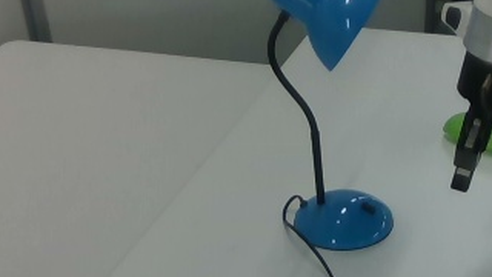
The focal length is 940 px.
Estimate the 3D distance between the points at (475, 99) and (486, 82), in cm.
2.4
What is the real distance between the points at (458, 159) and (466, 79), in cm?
9.5
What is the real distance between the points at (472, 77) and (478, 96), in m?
0.022
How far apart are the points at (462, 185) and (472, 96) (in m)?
0.129
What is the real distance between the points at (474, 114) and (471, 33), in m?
0.092
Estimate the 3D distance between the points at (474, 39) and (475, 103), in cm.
7.4
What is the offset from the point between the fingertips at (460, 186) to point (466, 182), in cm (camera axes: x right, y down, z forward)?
0.5, -0.4, -1.5
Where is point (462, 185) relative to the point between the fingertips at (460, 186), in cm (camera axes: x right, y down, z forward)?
-0.1, 0.0, -1.8
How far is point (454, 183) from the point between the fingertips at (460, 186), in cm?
1.8
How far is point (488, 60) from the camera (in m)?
1.041
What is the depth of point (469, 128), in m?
1.081
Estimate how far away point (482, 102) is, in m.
1.062
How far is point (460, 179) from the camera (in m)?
1.150
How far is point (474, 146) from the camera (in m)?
1.069
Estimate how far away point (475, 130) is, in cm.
107.6
